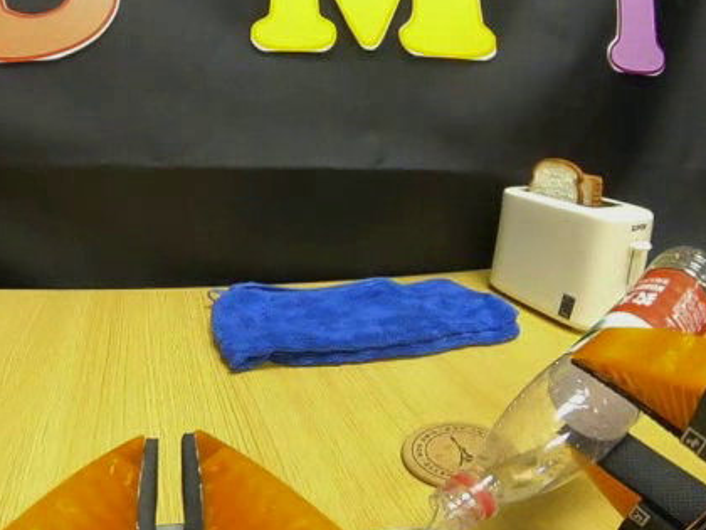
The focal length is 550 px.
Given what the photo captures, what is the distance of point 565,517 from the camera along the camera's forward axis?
316mm

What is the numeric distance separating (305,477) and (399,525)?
8.0cm

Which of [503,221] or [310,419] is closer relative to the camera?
[310,419]

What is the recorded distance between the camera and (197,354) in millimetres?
507

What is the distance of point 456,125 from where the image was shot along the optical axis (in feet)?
2.323

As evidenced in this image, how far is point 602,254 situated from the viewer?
0.574 metres

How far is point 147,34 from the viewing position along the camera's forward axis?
576 millimetres

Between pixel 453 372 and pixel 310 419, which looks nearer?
pixel 310 419

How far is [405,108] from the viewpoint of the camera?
0.686 meters

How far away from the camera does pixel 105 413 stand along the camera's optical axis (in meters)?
0.380

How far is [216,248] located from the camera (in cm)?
67.4

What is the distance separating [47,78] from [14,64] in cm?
5.2

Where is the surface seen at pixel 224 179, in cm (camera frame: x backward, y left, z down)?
(-64.3, 15.7, -12.1)

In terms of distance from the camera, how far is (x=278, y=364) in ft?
1.660

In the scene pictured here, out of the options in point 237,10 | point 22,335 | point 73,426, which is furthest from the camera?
point 237,10

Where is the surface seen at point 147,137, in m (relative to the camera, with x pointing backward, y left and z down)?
(-0.601, 0.246, -0.178)

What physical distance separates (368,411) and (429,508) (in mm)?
131

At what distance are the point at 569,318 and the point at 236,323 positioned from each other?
0.395 meters

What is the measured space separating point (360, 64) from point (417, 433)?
0.504 m

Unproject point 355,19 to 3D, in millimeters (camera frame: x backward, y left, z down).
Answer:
(-638, -23, -356)

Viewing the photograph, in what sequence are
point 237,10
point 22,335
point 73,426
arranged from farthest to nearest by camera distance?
point 237,10
point 22,335
point 73,426

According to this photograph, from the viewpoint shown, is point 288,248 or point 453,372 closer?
point 453,372

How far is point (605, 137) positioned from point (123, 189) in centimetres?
72.8
